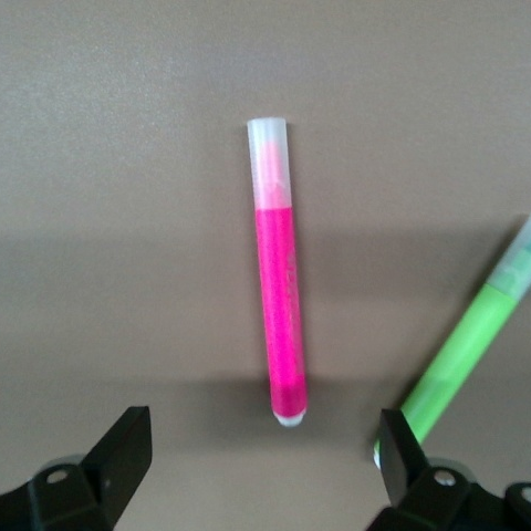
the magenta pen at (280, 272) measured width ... 1.6 centimetres
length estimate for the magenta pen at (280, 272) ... 13.1 centimetres
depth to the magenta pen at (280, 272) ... 17.6 centimetres
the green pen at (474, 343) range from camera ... 18.1 centimetres
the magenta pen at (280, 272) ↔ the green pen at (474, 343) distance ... 8.7 centimetres
